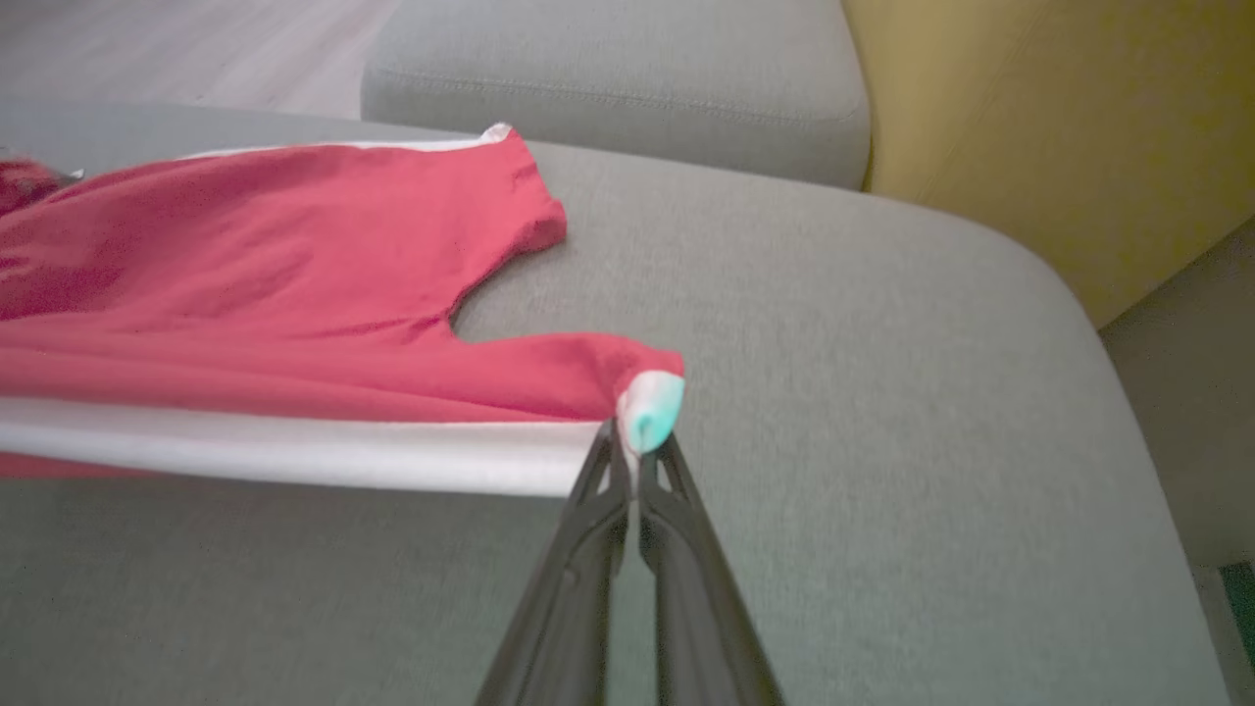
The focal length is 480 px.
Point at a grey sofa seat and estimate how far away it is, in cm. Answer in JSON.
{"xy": [703, 81], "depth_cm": 48.2}
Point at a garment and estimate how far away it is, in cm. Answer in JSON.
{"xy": [241, 282], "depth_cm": 23.9}
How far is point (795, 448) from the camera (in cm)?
24.4
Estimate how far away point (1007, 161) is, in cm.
40.9
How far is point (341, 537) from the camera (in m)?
0.203
